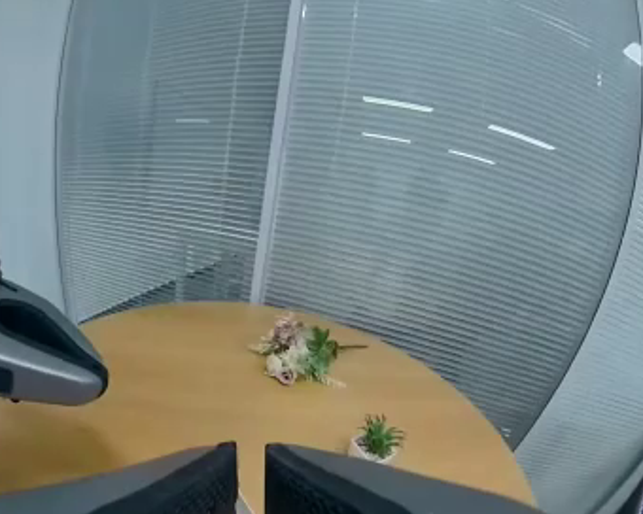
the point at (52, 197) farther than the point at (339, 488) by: 934 mm.
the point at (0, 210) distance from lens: 740 mm.
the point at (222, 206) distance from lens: 931 mm.
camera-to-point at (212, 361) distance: 538 mm.
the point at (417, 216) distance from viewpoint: 843 mm.
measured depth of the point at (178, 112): 893 mm.
